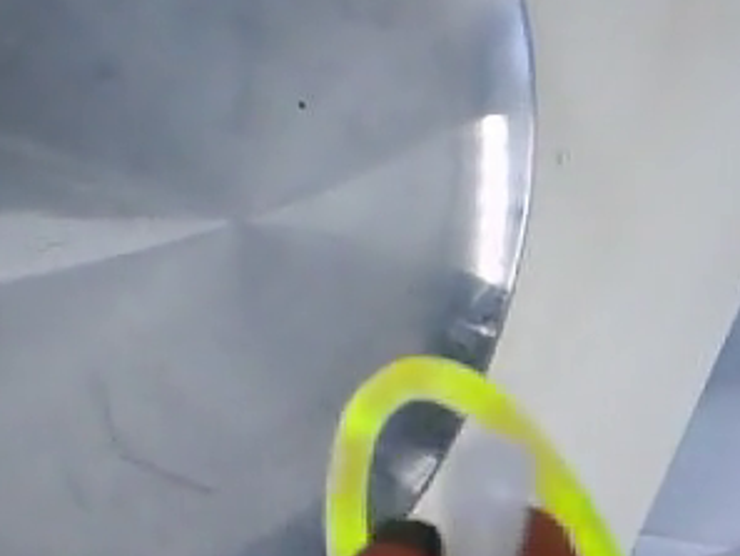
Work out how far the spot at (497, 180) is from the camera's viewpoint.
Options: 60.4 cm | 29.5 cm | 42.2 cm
42.2 cm
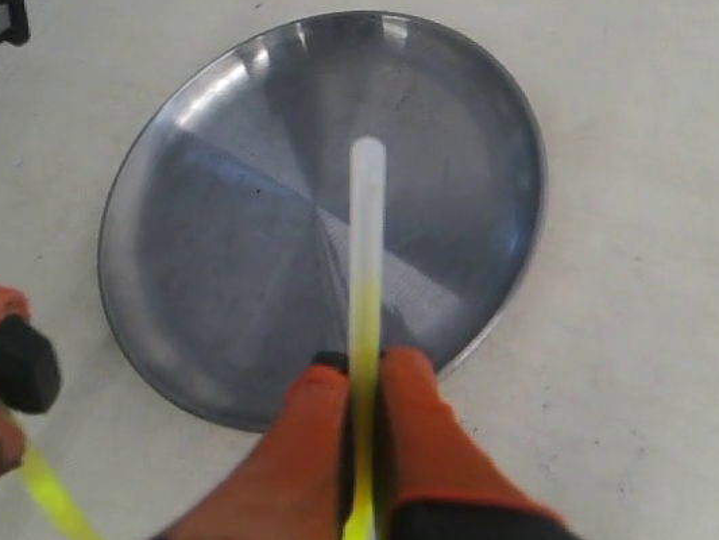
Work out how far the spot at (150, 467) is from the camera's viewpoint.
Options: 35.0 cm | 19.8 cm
35.0 cm
